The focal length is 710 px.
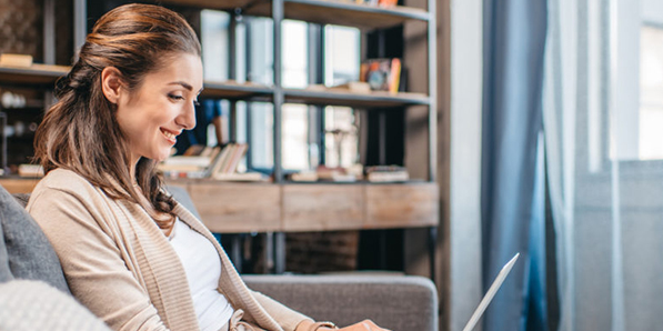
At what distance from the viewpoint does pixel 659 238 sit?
2622mm

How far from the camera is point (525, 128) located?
2995 millimetres

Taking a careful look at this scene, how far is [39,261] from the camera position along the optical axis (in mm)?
1004

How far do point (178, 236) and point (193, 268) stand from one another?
0.27 ft

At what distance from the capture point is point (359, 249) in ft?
12.2

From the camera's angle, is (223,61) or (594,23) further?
(223,61)

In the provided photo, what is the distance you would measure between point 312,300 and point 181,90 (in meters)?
0.75

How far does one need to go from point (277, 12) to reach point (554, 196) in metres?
1.38

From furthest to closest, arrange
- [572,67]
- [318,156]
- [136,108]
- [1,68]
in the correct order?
[318,156], [572,67], [1,68], [136,108]

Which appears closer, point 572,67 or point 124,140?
point 124,140

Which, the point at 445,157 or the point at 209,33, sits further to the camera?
the point at 209,33

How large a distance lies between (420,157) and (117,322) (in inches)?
93.3

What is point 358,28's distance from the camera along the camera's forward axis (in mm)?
3539

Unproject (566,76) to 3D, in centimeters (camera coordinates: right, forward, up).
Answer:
(98, 293, 37)

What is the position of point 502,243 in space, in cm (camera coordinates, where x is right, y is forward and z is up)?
(72, 297, -33)

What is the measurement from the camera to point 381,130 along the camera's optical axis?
3581 mm

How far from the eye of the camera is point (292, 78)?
17.9ft

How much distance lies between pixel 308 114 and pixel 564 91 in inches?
93.8

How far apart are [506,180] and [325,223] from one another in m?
0.79

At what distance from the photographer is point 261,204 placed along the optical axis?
2.80 m

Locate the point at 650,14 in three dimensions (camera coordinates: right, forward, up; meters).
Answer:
(1.22, 2.69, 0.58)

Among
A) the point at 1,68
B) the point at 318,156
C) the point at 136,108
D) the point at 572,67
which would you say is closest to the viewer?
the point at 136,108

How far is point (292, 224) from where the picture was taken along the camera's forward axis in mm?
2863
